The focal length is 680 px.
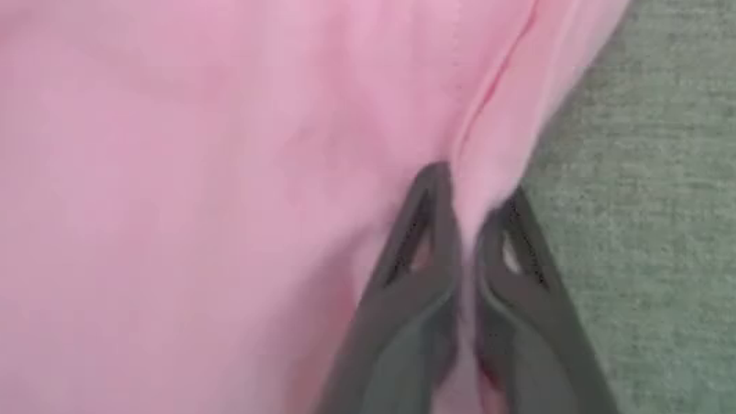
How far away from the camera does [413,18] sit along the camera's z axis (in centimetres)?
10.4

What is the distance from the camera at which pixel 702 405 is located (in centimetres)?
9.1

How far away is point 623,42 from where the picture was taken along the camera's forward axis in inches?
3.66

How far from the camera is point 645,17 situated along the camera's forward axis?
92 millimetres

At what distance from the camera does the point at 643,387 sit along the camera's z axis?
9.4 cm

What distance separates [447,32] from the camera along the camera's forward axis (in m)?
0.10

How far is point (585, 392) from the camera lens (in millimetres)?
66

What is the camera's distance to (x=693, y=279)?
9.1cm

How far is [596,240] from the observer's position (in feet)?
0.31
